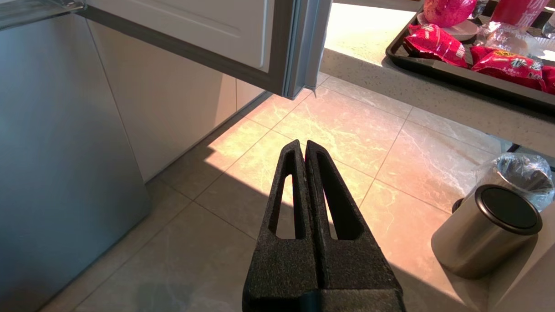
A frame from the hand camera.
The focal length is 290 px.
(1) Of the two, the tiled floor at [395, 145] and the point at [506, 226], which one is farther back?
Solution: The tiled floor at [395, 145].
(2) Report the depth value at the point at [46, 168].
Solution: ~0.711 m.
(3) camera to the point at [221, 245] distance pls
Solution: ~1.103 m.
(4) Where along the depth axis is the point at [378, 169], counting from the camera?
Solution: ~1.463 m.
